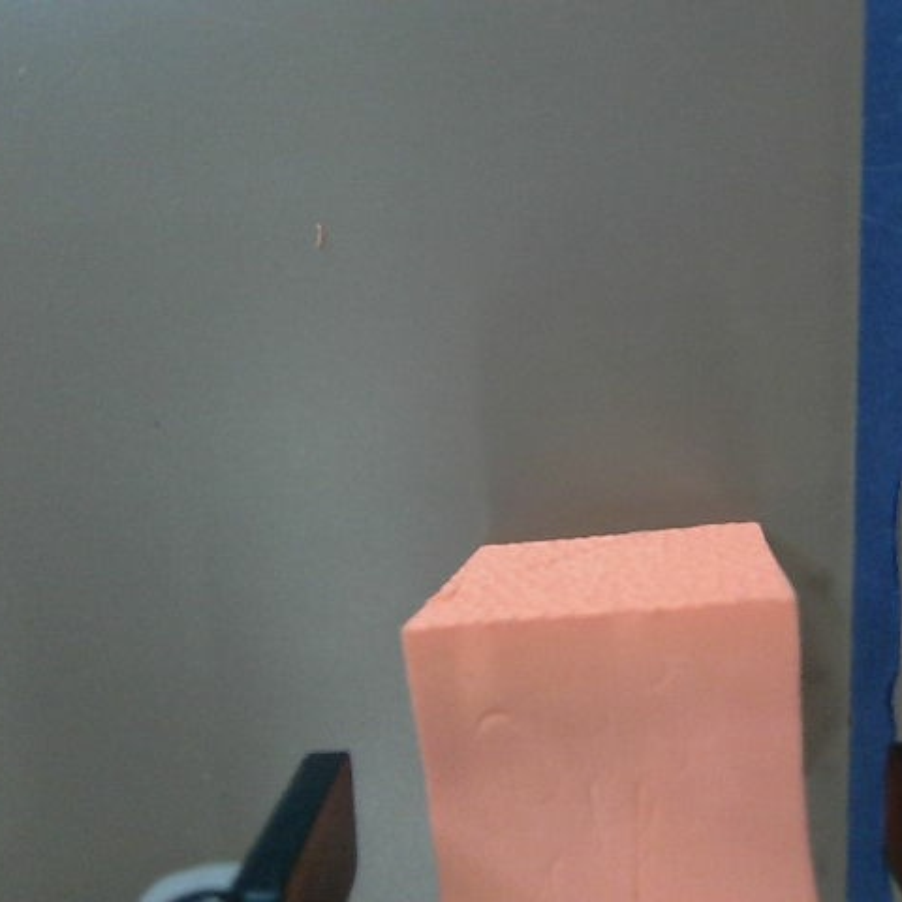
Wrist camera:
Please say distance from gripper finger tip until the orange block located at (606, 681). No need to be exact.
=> Approximately 4 cm.
